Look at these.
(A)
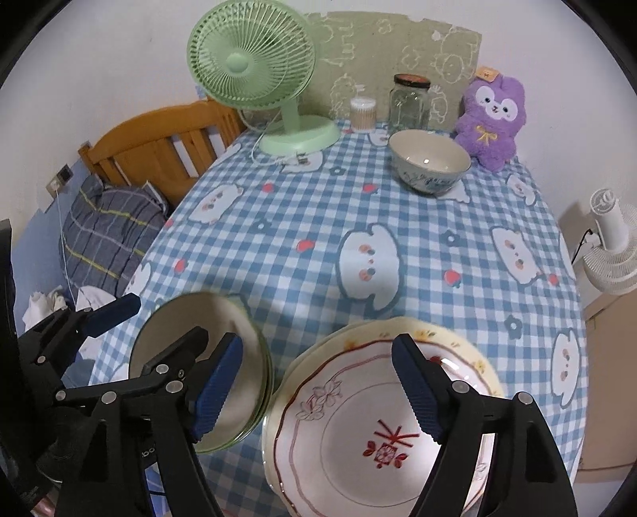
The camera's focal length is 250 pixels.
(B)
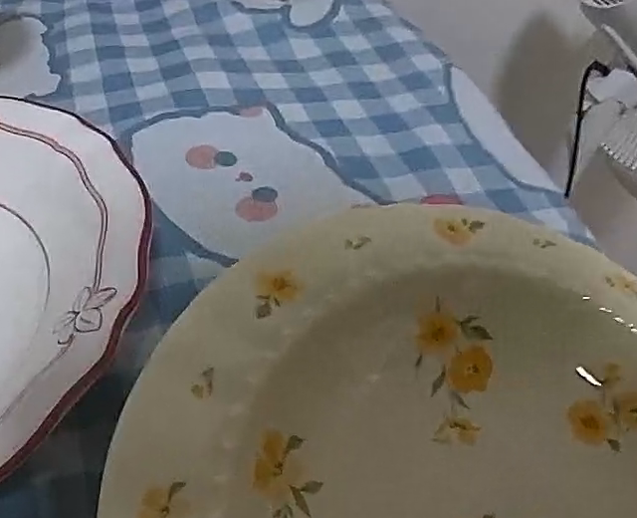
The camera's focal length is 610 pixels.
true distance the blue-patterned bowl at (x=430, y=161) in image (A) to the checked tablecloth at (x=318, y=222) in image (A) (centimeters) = 21.5
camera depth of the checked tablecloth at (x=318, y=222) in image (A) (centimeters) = 32.7
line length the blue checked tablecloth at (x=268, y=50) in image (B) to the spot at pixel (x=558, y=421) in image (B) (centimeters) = 23.3
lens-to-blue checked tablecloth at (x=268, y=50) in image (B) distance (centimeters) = 31.5
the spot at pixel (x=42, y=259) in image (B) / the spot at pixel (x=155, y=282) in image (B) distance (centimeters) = 3.9
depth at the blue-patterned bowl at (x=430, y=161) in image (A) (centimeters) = 33.8
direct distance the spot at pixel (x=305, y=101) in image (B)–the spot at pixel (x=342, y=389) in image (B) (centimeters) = 17.0
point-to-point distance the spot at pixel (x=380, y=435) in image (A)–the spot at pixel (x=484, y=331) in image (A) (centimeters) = 16.0
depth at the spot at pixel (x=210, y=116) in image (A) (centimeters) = 51.3
